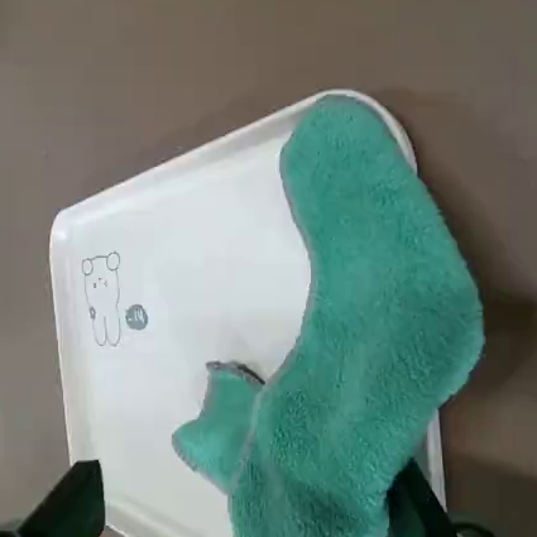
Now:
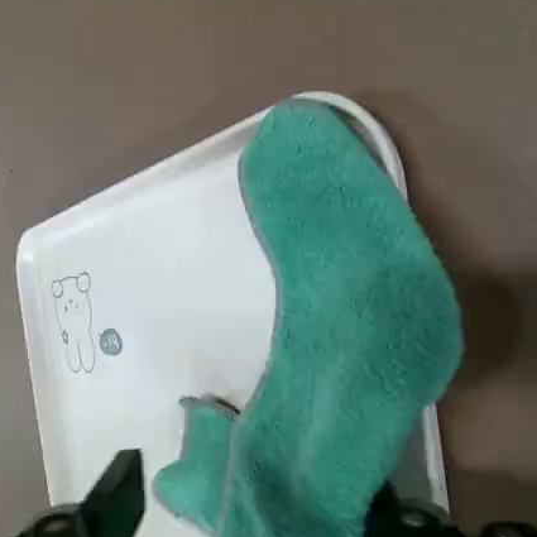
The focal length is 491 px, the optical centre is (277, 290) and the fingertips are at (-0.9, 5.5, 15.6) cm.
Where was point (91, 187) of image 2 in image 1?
[126, 172]
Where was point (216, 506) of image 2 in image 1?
[233, 463]
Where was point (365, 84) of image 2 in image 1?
[385, 82]
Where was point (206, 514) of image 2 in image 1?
[222, 470]
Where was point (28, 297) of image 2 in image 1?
[59, 275]
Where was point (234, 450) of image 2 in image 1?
[256, 414]
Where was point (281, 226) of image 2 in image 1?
[318, 217]
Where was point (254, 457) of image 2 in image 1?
[278, 423]
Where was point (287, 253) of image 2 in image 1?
[322, 241]
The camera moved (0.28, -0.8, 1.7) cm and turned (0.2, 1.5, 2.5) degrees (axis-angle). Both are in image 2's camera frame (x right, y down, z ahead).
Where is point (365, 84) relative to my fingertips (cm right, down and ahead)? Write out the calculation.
In image 1: (385, 82)
Lens distortion: small
With the camera's turn undone = (385, 82) rotated by (-0.2, -1.5, -2.5) degrees = (362, 81)
Disparity in x = 362 - 365 = -3 px, too small to triangulate
Depth ≈ 15.2 cm
Right of the camera = (x - centre x) · depth / focal length = (365 - 277) · 15.2 / 491 = 2.7 cm
Down from the camera = (y - centre y) · depth / focal length = (84 - 290) · 15.2 / 491 = -6.4 cm
From the fingertips = (right, down, depth) - fingertips = (2.7, -6.4, 15.2) - (-0.9, 5.5, 15.6) = (3.6, -11.9, -0.4) cm
Would closing now pinch that exact spot? no
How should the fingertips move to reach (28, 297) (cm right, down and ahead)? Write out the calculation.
In image 1: (59, 275)
Lens distortion: small
With the camera's turn undone = (59, 275) rotated by (-0.2, -1.5, -2.5) degrees = (43, 286)
Disparity in x = 43 - 28 = 15 px
Pixels from centre = 43 - 277 = -234 px
Depth = (focal length · move right - pixels from centre · move ahead) / disparity = (491 · 0.28 - (-234) · 1.7) / 15 = (137.48 - (-397.8)) / 15 = 535.28 / 15 = 35.7 cm
Right of the camera = (x - centre x) · depth / focal length = (28 - 277) · 35.7 / 491 = -18.1 cm
Down from the camera = (y - centre y) · depth / focal length = (297 - 290) · 35.7 / 491 = 0.5 cm
From the fingertips = (right, down, depth) - fingertips = (-18.1, 0.5, 35.7) - (-0.9, 5.5, 15.6) = (-17.2, -5.0, 20.1) cm
Would closing now pinch that exact spot? no
